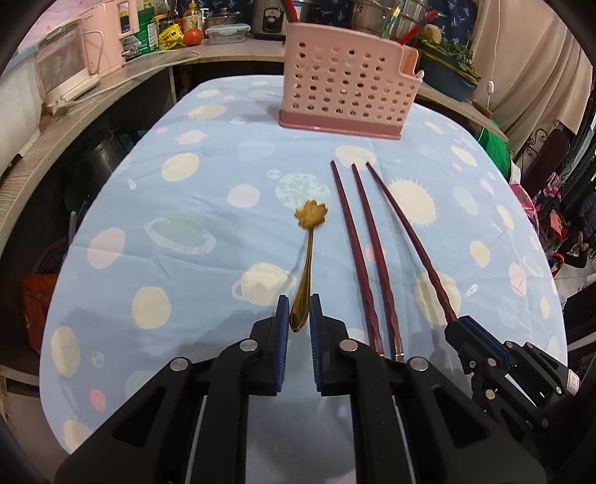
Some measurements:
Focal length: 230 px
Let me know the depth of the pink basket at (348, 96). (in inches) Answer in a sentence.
Along the camera's viewing axis, the pink basket at (348, 96) is 9.5 in out.
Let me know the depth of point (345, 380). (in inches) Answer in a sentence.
Along the camera's viewing axis, point (345, 380) is 2.6 in out.
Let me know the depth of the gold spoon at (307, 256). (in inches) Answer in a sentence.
Along the camera's viewing axis, the gold spoon at (307, 256) is 7.0 in out.
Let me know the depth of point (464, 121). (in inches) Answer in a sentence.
Along the camera's viewing axis, point (464, 121) is 21.9 in out.
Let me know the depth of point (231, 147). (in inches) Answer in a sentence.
Along the camera's viewing axis, point (231, 147) is 9.6 in out.
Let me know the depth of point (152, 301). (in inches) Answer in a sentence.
Along the camera's viewing axis, point (152, 301) is 5.5 in out.
